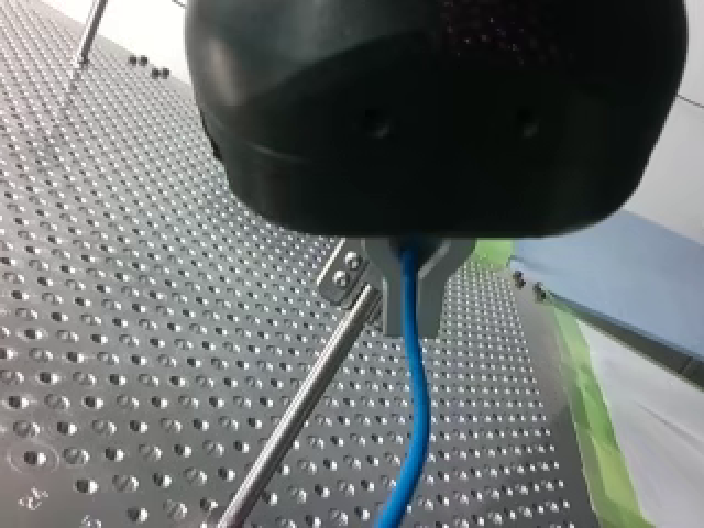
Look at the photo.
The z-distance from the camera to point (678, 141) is 137.9cm.
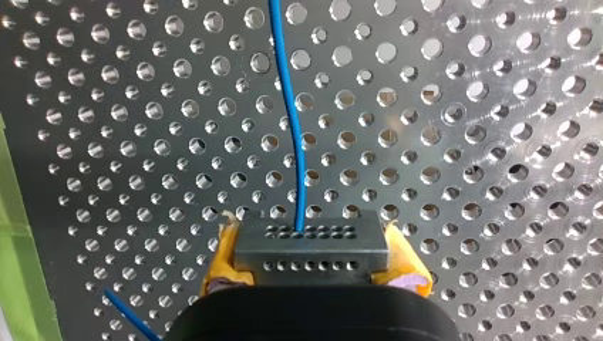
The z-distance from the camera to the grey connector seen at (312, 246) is 11.5cm.
